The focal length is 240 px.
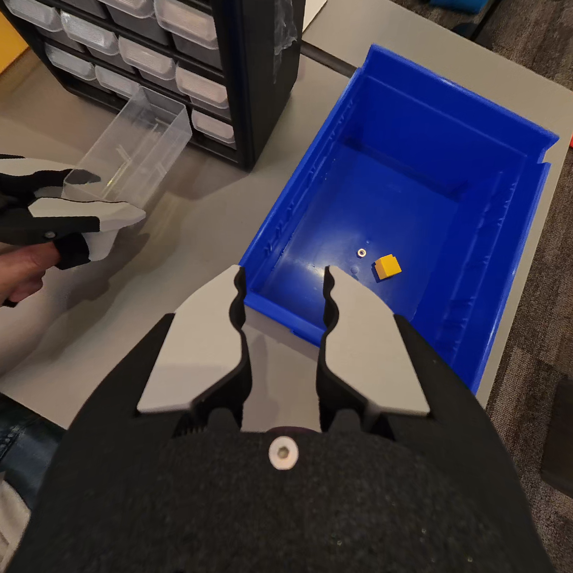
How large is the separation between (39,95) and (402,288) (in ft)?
1.787

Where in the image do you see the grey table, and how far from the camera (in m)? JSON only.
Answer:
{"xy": [186, 248], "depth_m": 0.299}

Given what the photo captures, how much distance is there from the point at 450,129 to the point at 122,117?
36.7 centimetres

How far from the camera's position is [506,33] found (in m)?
1.334

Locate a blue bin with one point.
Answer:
[294,201]

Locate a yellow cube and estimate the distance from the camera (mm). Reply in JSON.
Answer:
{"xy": [387, 267], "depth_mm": 289}

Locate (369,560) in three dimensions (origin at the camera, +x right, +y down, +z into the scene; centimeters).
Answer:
(1.3, 4.2, 3.7)

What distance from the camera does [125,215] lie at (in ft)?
0.765

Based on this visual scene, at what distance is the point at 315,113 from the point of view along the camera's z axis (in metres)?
0.350

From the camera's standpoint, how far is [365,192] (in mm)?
329

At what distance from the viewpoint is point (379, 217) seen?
0.323m

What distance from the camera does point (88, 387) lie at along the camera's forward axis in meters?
0.261

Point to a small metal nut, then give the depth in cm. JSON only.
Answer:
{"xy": [361, 252], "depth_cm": 31.2}

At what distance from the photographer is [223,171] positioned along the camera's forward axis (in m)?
0.322

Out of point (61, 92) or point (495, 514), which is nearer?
point (495, 514)

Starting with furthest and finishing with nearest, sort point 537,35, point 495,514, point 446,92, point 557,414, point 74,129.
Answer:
point 537,35
point 557,414
point 74,129
point 446,92
point 495,514

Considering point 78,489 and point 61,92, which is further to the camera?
point 61,92

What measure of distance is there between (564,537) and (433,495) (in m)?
1.590

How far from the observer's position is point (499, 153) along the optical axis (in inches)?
10.87

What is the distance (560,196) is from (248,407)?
174.3 cm

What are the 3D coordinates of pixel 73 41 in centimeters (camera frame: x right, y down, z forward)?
(-22.2, -25.6, 25.1)
